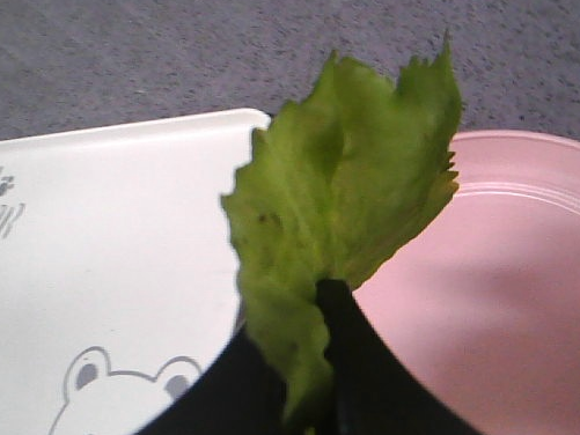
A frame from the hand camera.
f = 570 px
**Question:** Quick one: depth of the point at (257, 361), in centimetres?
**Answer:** 8.6 centimetres

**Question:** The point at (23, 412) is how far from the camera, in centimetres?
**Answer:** 36.1 centimetres

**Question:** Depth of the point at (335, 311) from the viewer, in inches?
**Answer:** 4.0 inches

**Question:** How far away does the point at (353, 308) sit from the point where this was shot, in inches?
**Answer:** 4.1 inches

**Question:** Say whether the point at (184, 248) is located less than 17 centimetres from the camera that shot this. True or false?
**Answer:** false

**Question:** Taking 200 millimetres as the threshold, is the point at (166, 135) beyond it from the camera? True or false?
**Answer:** true

